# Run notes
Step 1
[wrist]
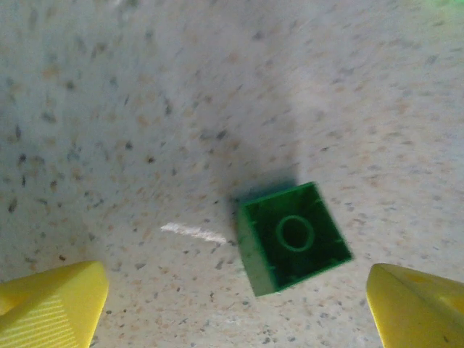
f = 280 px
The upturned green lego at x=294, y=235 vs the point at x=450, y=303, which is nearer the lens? the point at x=450, y=303
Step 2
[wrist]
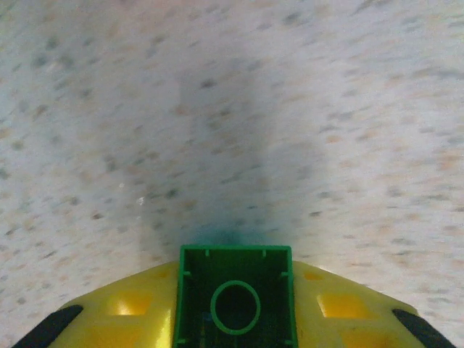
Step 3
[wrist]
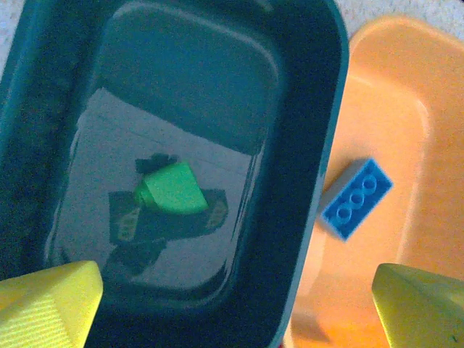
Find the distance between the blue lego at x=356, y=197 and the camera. roughly 224 mm
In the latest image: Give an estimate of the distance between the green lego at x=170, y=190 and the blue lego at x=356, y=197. roughly 147 mm
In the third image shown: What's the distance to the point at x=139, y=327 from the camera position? roughly 184 mm
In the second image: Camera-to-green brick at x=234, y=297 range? roughly 84 mm
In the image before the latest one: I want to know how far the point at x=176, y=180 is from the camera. roughly 88 mm
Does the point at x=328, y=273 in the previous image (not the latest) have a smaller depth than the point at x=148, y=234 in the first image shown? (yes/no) yes
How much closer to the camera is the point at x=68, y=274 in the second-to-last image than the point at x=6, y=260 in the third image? 53 mm
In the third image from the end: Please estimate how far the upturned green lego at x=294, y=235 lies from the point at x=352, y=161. roughly 47 mm
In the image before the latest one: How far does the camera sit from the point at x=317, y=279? roughly 76 mm
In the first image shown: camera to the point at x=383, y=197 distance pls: roughly 140 mm
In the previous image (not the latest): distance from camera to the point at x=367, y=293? roughly 69 mm
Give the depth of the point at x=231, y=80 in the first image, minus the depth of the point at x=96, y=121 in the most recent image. -93 mm
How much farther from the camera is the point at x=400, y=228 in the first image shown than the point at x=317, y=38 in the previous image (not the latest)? 75 mm
